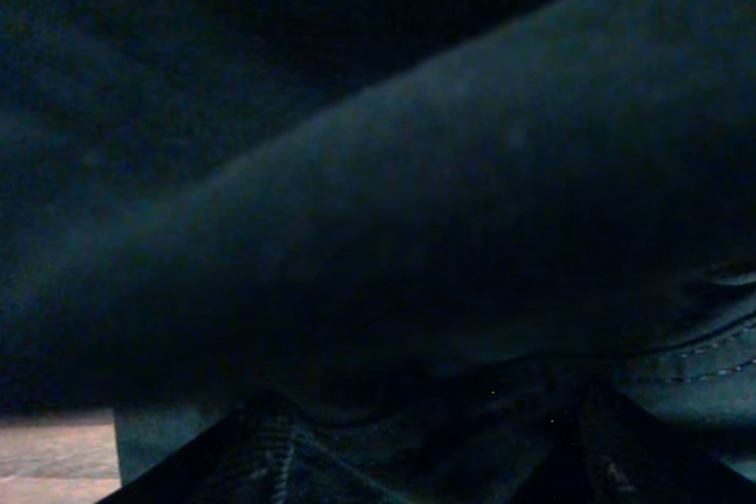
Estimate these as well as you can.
Check: the navy garment at (388, 206) lies to the left of the end effector?
(A) No
(B) Yes
Answer:
B
Would the hand remain short of the navy garment at (388, 206) following a 0.06 m forward move along its axis?
(A) No
(B) Yes
Answer:
A
To have my jaws aim straight at the navy garment at (388, 206), which way in my camera view: up or down?
(A) down
(B) up
Answer:
B
